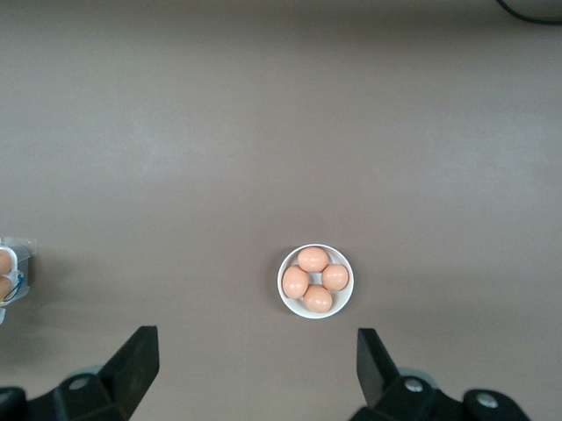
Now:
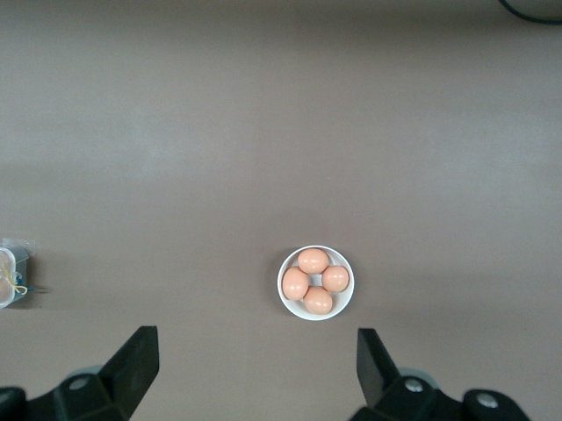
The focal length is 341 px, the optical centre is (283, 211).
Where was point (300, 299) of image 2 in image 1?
[300, 297]
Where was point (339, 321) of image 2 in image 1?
[339, 319]
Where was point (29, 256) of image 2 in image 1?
[30, 255]
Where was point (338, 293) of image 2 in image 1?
[338, 291]
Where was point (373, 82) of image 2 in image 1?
[372, 81]
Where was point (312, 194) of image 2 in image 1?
[311, 193]
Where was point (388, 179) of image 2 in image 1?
[387, 178]
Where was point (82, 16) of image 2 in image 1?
[83, 16]
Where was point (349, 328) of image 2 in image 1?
[348, 326]
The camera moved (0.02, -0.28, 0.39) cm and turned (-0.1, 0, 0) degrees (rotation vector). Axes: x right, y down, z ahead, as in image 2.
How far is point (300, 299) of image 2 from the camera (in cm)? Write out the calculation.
Match in image 1: (300, 297)
Lens distortion: small
With the camera's turn undone = (300, 297) rotated by (0.1, 0, 0) degrees = (300, 296)
Disparity in y = 296 − 299 = -3 px, too small to triangulate
Depth ≈ 55.0 cm
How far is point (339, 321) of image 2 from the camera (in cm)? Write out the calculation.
Match in image 1: (339, 319)
Lens distortion: small
With the camera's turn undone = (339, 319) rotated by (0.1, 0, 0) degrees = (339, 318)
Disparity in y = 318 − 321 = -3 px, too small to triangulate
Depth ≈ 57.3 cm
